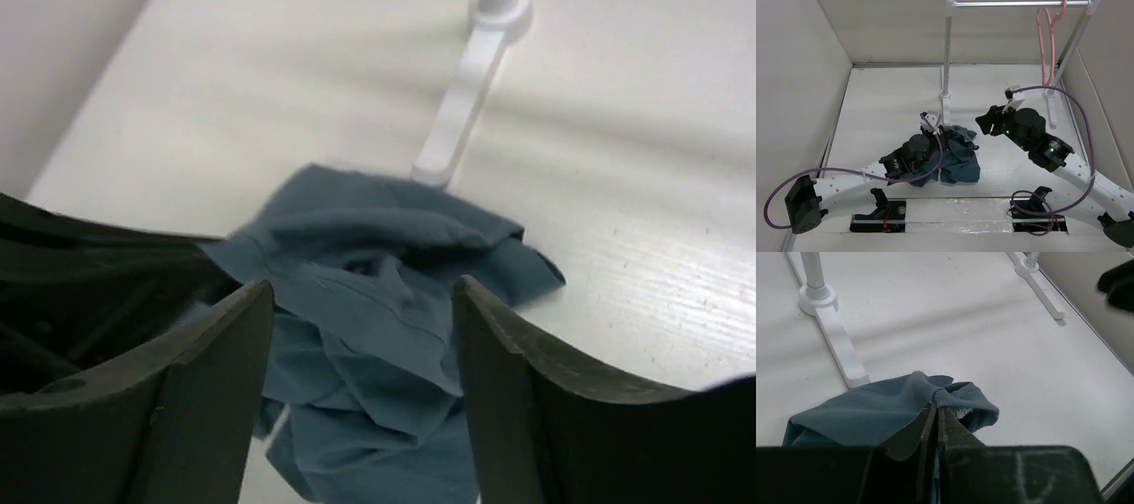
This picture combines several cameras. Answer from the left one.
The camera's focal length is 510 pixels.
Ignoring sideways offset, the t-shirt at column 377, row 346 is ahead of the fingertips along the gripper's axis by 1.6 in.
